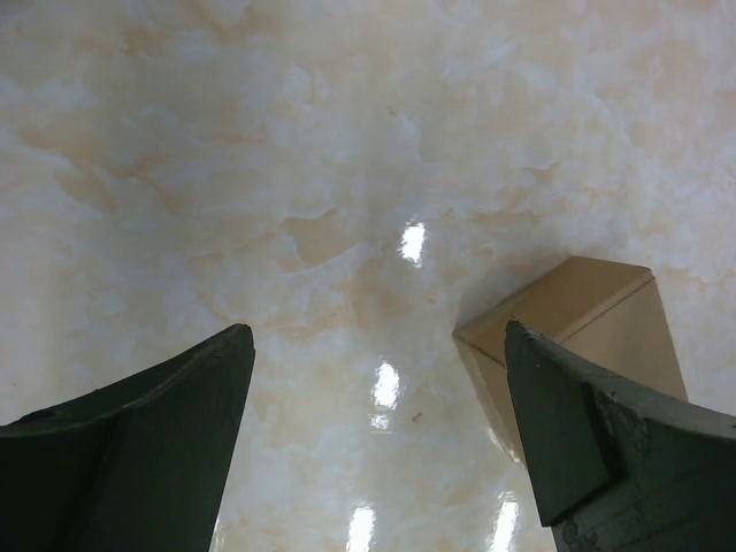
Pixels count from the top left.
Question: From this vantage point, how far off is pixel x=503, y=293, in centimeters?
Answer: 29.1

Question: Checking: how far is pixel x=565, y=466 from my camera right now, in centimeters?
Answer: 9.9

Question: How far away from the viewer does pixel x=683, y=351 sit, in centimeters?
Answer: 35.3

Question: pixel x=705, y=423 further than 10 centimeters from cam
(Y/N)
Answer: N

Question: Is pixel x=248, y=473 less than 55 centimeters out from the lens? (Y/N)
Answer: Y

